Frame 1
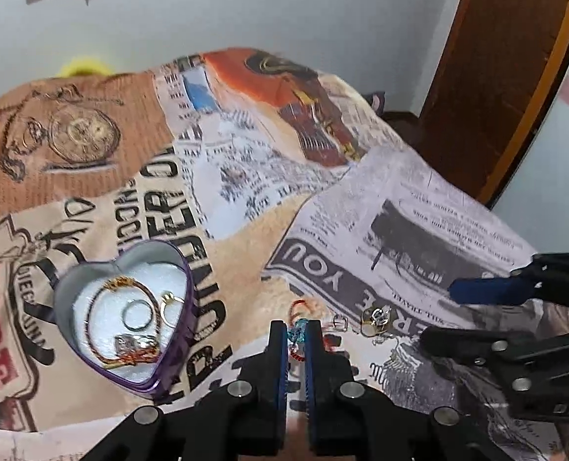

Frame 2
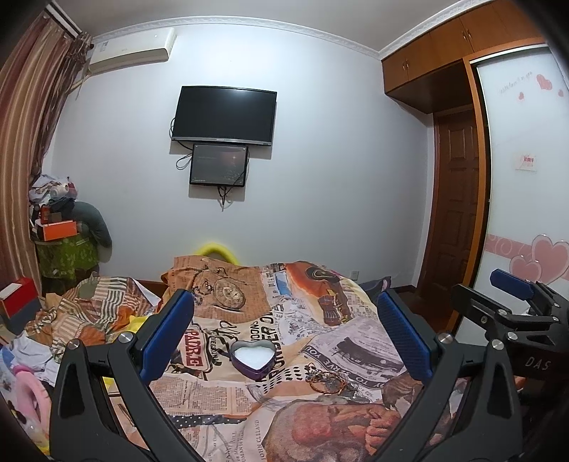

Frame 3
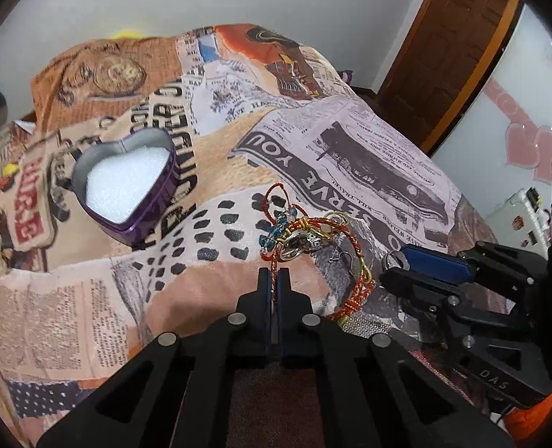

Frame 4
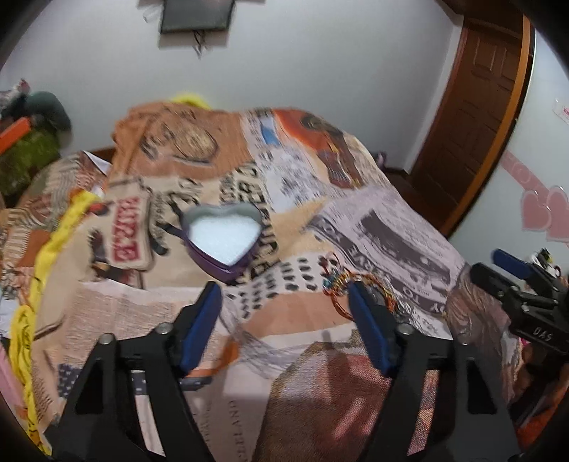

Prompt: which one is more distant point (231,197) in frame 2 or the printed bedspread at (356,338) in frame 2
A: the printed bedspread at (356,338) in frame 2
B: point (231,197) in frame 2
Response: B

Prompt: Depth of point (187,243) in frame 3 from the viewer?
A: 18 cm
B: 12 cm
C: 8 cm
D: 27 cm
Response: B

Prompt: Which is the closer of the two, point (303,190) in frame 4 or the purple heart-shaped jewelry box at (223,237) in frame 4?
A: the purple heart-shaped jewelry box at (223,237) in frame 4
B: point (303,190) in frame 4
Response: A

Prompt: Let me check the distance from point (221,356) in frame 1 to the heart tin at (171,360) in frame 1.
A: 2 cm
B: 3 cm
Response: B

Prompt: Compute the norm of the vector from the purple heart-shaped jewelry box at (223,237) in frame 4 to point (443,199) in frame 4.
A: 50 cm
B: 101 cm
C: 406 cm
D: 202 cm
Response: D

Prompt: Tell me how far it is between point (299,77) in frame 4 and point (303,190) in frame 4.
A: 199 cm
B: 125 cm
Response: B

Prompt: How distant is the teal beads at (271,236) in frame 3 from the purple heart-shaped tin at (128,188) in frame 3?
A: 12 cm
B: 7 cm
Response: A

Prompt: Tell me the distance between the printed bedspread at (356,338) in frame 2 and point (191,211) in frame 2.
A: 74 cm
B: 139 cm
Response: B

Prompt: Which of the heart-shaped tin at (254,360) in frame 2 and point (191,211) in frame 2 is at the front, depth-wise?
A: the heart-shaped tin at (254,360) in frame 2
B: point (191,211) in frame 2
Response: A

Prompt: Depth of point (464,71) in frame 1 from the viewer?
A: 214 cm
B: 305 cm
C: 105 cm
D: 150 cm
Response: D

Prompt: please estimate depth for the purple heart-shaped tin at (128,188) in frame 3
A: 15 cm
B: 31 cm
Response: A

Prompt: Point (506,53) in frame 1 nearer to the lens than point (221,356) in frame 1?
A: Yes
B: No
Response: B

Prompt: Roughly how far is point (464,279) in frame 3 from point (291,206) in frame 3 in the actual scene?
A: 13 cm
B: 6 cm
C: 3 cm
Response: A

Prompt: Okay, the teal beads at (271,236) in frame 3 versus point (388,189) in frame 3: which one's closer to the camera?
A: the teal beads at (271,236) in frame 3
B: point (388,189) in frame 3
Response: A

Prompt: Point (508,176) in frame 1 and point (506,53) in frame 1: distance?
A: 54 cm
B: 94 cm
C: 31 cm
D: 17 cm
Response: B

